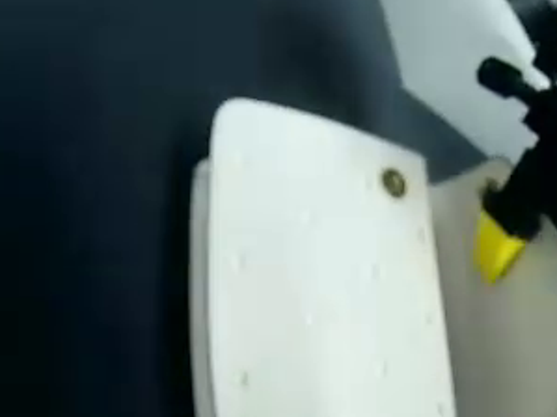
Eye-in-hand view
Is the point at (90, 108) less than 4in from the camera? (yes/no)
No.
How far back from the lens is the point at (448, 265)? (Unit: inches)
9in.
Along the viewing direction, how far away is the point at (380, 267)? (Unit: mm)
183mm.
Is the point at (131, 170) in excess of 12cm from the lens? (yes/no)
Yes.
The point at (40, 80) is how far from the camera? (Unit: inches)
7in.
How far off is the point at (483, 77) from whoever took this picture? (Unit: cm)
14cm.
